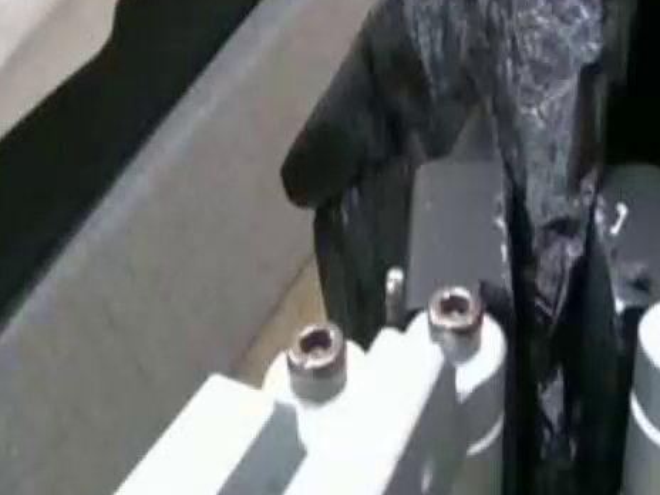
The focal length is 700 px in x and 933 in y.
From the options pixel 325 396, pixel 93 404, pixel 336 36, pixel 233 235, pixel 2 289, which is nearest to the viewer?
pixel 325 396

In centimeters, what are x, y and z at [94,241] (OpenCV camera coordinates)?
(-14.6, -0.5, 48.2)

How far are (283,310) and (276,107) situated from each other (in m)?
0.14

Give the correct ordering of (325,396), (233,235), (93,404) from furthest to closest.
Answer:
(233,235) → (93,404) → (325,396)

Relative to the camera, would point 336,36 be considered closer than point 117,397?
No

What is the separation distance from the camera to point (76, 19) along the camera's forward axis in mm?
409

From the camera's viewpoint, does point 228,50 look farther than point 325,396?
Yes

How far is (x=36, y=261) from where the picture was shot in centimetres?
45.0

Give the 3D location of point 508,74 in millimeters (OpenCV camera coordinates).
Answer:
(31, -22, 116)

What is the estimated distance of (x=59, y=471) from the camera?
0.49m

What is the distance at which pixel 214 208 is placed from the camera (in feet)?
1.85

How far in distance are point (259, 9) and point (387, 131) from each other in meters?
0.47

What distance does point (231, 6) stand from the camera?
569mm

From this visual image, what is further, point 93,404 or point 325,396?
point 93,404

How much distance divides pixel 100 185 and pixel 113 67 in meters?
0.06

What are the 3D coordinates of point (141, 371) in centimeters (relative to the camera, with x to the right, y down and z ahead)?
(-12.8, 6.4, 53.3)

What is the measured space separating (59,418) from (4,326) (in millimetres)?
66

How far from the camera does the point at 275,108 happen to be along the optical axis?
0.61 metres

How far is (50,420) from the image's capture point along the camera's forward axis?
1.575ft

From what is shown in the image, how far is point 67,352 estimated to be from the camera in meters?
0.48

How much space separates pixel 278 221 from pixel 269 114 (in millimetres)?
72

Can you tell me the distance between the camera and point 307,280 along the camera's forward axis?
2.212 feet

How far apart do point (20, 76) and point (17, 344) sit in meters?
0.12
